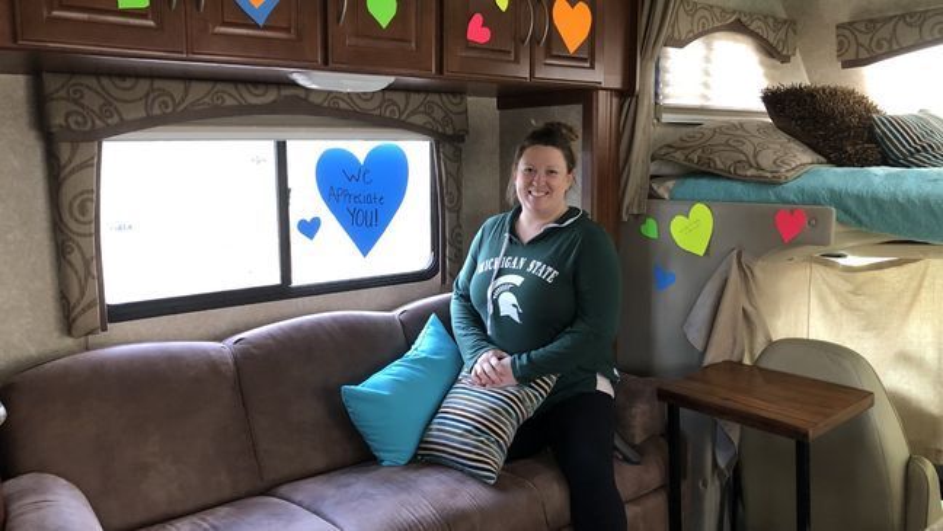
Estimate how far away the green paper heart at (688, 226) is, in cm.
281.7
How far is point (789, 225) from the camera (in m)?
2.53
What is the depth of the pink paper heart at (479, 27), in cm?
245.5
